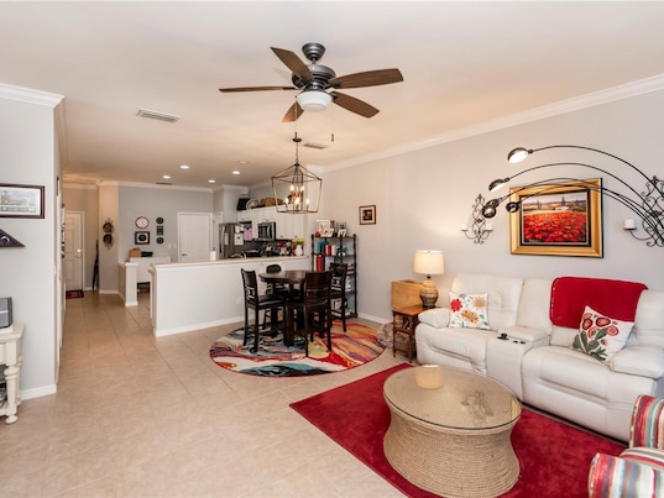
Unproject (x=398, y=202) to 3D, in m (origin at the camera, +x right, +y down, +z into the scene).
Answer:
(1.01, -0.71, 5.25)

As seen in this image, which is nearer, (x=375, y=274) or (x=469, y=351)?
(x=469, y=351)

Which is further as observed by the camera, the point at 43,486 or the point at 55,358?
the point at 55,358

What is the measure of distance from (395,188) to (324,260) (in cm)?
183

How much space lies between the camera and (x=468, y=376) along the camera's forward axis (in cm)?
264

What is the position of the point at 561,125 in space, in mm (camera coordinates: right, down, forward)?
(2327, -1250, 3509)

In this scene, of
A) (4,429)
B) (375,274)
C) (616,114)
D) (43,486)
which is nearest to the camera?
(43,486)

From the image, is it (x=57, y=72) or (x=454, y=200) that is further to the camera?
(x=454, y=200)

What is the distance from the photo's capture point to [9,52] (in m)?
2.49

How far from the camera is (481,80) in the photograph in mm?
2977

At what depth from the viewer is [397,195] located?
207 inches

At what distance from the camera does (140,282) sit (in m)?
8.30

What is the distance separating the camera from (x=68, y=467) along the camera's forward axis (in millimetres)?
2240

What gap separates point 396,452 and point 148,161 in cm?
582

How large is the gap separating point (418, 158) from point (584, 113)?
1986mm

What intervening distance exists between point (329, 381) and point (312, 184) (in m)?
3.98

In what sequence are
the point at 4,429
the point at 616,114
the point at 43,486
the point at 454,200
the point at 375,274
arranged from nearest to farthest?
the point at 43,486 → the point at 4,429 → the point at 616,114 → the point at 454,200 → the point at 375,274

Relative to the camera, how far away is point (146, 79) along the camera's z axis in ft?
9.57

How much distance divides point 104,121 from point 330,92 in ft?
9.74

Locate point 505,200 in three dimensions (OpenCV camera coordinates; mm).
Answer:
(1983, -552, 3975)

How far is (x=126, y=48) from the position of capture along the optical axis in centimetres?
244

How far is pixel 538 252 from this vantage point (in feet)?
12.1

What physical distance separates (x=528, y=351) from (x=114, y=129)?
16.5ft
